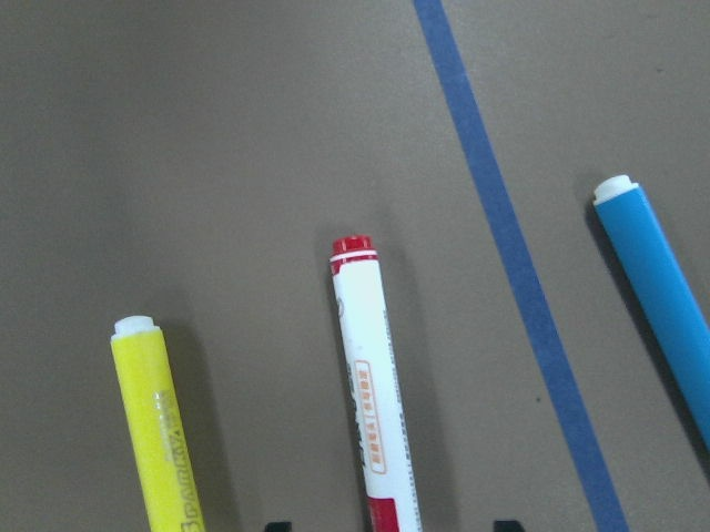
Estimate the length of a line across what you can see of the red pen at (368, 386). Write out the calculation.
Physical size ≈ 1.5 cm
Edge pixels: (351, 389), (398, 381)
Size in the image = √((398 − 351)² + (389 − 381)²) = 48 px
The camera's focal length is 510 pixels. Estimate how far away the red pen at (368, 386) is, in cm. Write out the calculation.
Distance from the camera = focal length × physical size / size in the image = 510 × 1.5 / 48 = 15.9 cm
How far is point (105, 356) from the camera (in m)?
0.172
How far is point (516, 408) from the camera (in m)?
0.172
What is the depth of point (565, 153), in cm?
18.3
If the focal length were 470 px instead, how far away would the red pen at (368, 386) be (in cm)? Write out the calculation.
Distance from the camera = focal length × physical size / size in the image = 470 × 1.5 / 48 = 14.7 cm
